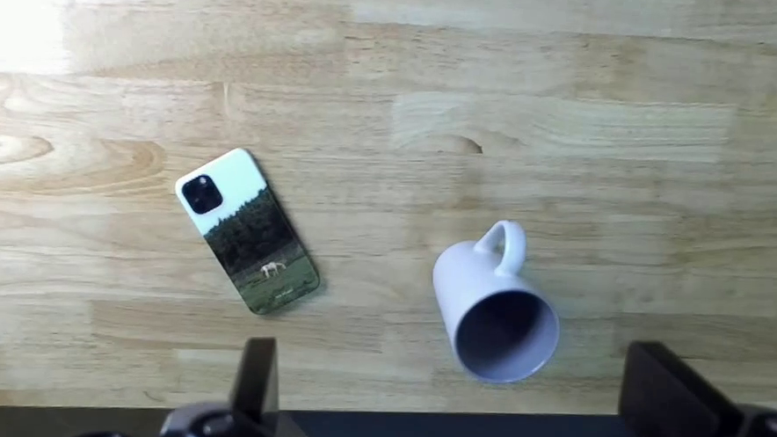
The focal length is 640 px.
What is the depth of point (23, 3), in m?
0.507
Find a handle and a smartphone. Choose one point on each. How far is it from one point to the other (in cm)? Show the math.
Handle: at (507, 233), depth ≈ 49.9 cm
Smartphone: at (234, 209), depth ≈ 57.1 cm
Difference across the image ≈ 22.4 cm
Depth difference = 57.1 - 49.9 = 7.2 cm
Distance = sqrt(difference across the image^2 + depth difference^2) = sqrt(22.4^2 + 7.2^2) = 23.5 cm
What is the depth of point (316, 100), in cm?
54.6
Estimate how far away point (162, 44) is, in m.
0.523
